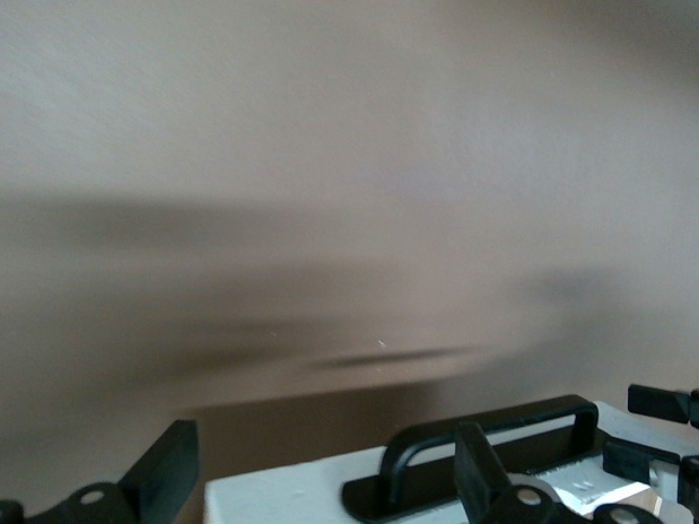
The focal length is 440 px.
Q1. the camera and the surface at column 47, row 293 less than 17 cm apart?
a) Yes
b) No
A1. b

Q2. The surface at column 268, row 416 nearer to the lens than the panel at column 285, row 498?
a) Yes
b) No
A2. b

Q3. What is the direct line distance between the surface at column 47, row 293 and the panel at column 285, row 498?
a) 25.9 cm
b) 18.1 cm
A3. b

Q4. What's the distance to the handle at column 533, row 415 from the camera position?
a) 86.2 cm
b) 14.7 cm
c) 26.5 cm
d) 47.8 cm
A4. c

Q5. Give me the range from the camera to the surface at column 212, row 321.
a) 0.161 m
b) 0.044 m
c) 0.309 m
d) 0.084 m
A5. c

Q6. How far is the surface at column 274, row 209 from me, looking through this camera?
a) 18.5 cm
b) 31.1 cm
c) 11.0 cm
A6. b

